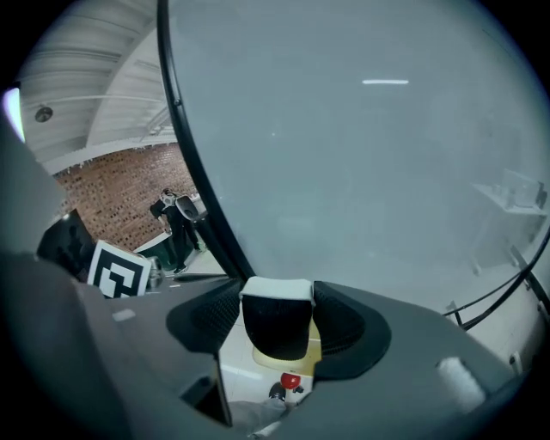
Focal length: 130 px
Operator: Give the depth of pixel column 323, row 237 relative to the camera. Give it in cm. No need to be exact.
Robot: 12 cm or so.
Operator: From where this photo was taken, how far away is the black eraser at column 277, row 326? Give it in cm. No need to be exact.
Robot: That's 8 cm.
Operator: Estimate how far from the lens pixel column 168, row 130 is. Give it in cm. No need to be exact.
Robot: Depth: 244 cm.
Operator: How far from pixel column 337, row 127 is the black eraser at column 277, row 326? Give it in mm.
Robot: It comes to 151 mm.
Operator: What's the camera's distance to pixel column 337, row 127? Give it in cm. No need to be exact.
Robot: Pixel column 337, row 127 sits about 8 cm away.
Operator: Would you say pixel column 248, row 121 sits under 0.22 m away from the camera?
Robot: Yes
